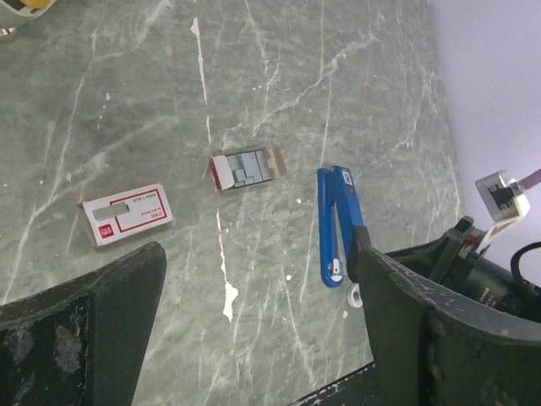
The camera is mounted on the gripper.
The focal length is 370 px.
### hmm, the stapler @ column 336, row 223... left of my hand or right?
To bring the tool in line with the stapler @ column 336, row 223, nudge it right.

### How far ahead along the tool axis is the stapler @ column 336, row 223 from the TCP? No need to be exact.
The remaining forward travel before the fingers are even with the stapler @ column 336, row 223 is 20 cm.

